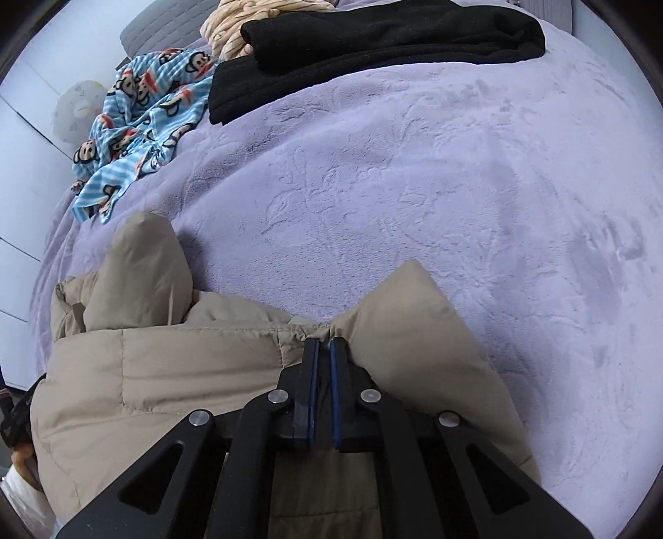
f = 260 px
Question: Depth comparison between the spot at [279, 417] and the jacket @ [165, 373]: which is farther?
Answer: The jacket @ [165, 373]

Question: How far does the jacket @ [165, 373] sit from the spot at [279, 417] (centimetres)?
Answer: 7.3 cm

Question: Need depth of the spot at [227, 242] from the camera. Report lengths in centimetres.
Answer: 15.9 cm

